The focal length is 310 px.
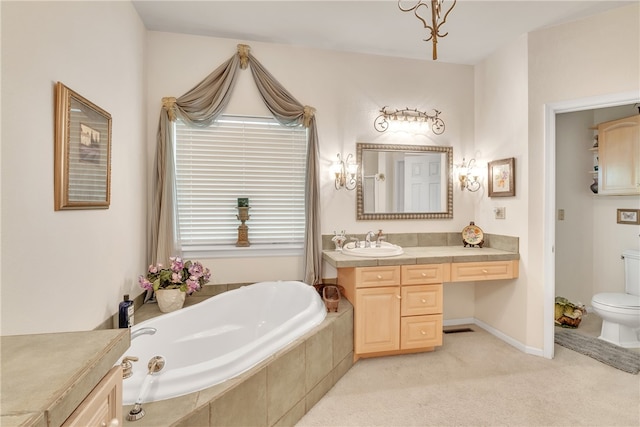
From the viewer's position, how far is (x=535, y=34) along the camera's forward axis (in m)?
2.63

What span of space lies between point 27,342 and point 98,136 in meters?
1.33

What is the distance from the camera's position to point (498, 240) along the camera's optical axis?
296 cm

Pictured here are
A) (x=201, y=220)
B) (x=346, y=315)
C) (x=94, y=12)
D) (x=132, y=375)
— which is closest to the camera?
(x=132, y=375)

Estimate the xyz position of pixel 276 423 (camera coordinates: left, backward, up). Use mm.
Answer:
(233, -1669, -1124)

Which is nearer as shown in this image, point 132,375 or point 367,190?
point 132,375

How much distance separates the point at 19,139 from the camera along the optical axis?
1.15 meters

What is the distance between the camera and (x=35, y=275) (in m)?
1.25

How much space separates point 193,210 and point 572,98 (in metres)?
3.26

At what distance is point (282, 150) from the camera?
9.52ft

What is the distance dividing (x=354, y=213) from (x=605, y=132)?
2711mm

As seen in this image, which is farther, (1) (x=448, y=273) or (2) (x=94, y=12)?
(1) (x=448, y=273)

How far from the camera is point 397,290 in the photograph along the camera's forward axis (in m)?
2.51

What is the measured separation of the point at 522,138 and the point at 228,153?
2587 millimetres

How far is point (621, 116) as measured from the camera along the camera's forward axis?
3.28 meters

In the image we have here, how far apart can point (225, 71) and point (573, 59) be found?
2842 mm

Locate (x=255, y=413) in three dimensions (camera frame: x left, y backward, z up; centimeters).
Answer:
(32, -153, -98)

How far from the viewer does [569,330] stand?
10.1 feet

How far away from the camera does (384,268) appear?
2.48 meters

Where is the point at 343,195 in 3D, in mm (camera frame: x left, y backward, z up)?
(-226, -3002, 173)

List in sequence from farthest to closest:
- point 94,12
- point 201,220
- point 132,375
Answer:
point 201,220 > point 94,12 > point 132,375

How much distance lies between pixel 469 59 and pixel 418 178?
4.28 ft

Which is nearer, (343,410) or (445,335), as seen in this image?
(343,410)
